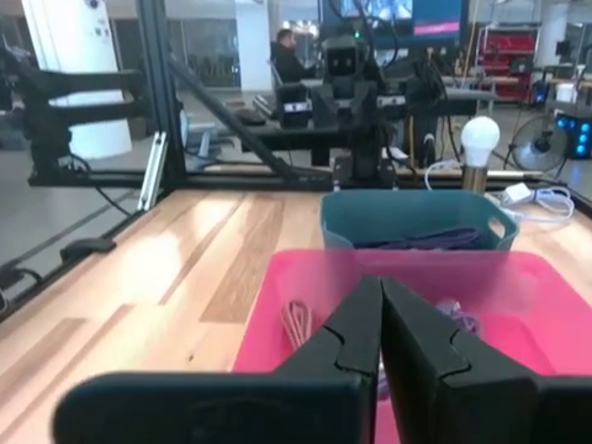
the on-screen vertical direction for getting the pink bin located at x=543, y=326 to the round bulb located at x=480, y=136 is up
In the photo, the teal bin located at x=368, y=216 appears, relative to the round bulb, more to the left.
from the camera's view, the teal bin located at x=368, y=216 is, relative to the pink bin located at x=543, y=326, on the left.
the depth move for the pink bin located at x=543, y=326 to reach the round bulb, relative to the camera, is farther
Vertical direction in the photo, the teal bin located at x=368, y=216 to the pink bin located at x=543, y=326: down.
